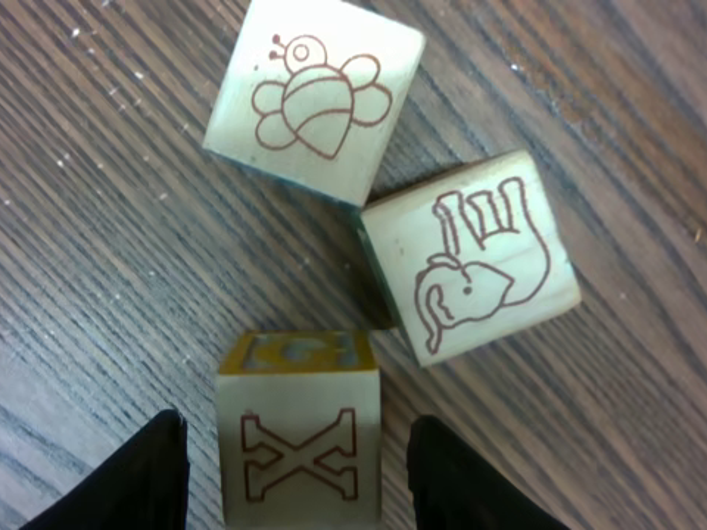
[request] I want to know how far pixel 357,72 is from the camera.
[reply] 8cm
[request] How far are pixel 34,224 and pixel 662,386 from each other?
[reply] 15cm
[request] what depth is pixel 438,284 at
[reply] 8cm
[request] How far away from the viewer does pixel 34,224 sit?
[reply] 11cm
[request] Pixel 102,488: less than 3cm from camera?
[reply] No
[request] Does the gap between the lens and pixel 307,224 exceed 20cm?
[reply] No
